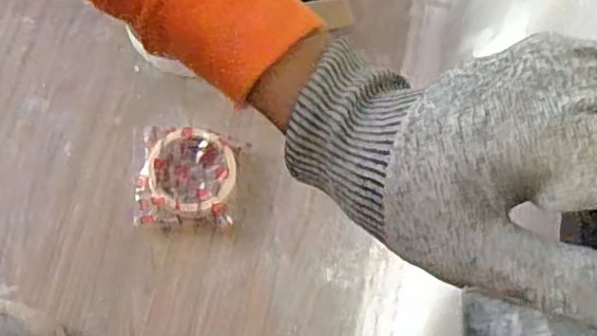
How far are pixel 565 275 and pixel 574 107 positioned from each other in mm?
53

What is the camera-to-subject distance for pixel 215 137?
2.331 feet

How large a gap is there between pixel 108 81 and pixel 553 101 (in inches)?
25.42

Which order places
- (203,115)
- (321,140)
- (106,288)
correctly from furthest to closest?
(203,115), (106,288), (321,140)

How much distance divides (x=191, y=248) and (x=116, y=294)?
9.8 centimetres

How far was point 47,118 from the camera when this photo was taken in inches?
28.87

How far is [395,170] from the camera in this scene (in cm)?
23.3

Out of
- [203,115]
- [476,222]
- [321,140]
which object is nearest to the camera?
[476,222]

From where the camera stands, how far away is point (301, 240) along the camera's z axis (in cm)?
70.8

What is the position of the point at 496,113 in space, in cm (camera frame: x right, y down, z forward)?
(5.8, -1.5, 19.5)

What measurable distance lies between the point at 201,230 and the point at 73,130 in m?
0.199

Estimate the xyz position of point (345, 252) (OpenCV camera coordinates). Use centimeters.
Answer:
(5.2, 9.5, 70.8)

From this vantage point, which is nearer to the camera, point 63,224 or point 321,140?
point 321,140

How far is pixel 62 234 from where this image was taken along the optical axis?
0.688m

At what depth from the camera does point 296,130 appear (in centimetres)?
27.1

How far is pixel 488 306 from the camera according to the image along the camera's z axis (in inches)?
6.48

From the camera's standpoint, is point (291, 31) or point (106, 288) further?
point (106, 288)

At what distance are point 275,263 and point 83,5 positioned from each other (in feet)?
1.346

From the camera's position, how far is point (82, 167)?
2.342 feet

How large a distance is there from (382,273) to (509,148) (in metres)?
0.527

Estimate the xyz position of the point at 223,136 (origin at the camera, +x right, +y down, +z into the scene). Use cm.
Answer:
(-8.8, -3.5, 71.8)

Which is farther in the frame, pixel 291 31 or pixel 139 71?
pixel 139 71

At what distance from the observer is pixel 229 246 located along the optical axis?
69.8 centimetres
